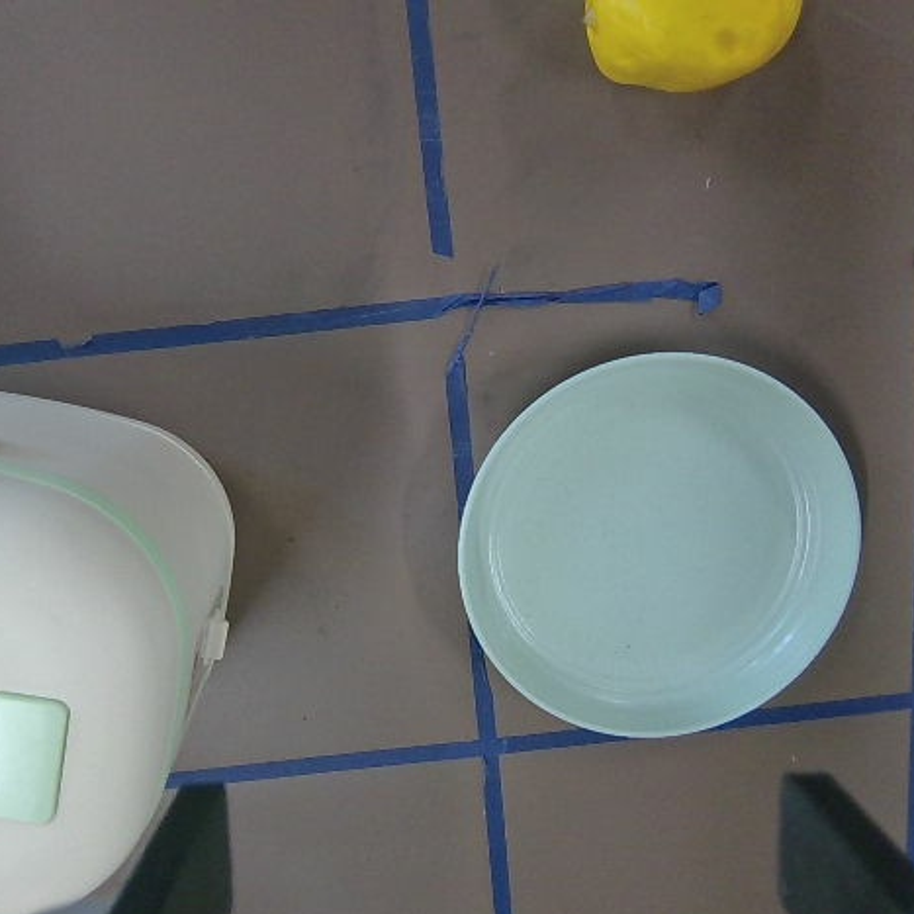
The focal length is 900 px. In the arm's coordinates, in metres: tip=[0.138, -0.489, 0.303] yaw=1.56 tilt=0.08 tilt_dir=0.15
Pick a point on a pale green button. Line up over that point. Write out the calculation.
Pale green button: at (24, 725)
Where the gripper would land: (448, 481)
Offset right in the image ≈ -0.141 m
Offset up in the image ≈ -0.042 m
Image right, in the arm's axes = (cos(yaw), sin(yaw)) = (cos(1.56), sin(1.56)) = (0.011, 1.000)
Image up, in the arm's axes = (-sin(yaw), cos(yaw)) = (-1.000, 0.011)
Move = offset right · image right + offset up · image up = -0.141 · (0.011, 1.000) + (-0.042) · (-1.000, 0.011) = (0.040, -0.141) m
Target = tip + move = (0.138, -0.489) + (0.040, -0.141) = (0.178, -0.630) m
Distance to move = √(0.040² + (-0.141)²) = 0.147 m
Lined up before the move (within 0.02 m)? 0.147 ≥ 0.02, so no
